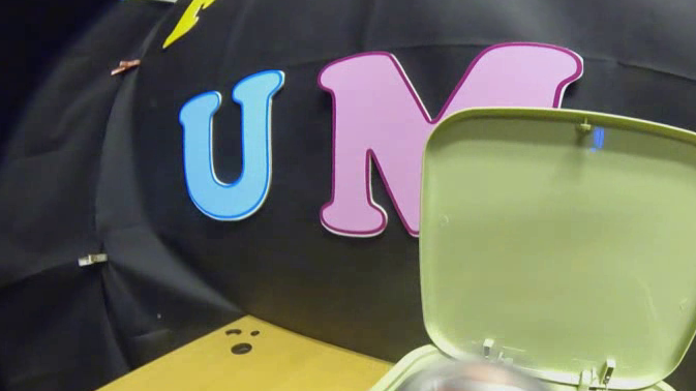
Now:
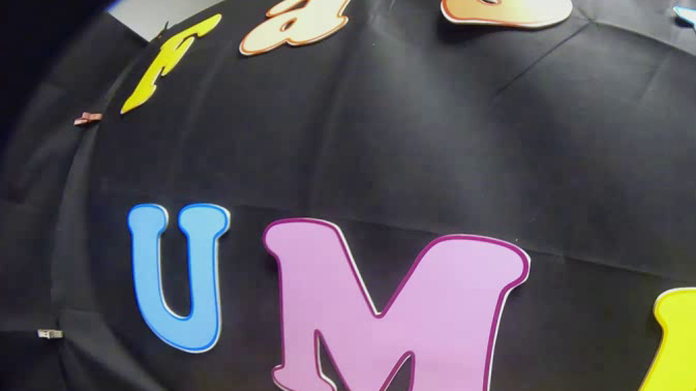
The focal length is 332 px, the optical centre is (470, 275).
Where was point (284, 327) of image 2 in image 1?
[336, 158]
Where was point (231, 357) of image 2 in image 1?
[279, 221]
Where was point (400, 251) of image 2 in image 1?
[452, 66]
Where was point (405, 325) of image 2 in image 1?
hidden
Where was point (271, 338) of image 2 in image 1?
[322, 176]
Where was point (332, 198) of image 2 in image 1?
[386, 35]
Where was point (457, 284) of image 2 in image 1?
[511, 82]
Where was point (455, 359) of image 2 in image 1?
hidden
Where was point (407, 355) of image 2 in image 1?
hidden
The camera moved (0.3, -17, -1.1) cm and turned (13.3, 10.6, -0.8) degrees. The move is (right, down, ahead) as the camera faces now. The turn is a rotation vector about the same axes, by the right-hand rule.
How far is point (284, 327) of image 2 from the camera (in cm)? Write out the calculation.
Match in image 1: (336, 158)
Lens distortion: too large to triangulate
Depth ~ 41.0 cm
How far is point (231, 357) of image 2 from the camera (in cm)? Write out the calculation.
Match in image 1: (279, 221)
Lens distortion: too large to triangulate
Depth ~ 43.9 cm
